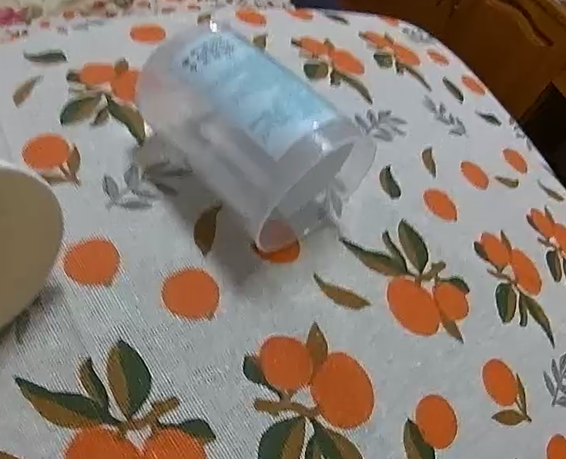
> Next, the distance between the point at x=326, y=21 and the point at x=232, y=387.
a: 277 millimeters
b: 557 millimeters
a
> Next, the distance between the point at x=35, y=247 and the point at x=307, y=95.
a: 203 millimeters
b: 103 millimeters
b
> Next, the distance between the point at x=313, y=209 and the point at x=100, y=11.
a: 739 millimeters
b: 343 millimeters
a
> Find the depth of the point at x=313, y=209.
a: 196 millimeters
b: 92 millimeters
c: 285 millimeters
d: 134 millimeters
a
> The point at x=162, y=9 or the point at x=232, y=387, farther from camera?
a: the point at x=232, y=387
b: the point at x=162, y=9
b
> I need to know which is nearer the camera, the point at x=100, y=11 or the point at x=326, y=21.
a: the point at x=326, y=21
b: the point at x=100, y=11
a
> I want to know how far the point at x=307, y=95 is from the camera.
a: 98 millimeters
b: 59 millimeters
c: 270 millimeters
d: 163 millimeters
d
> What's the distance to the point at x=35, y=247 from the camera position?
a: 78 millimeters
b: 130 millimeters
b
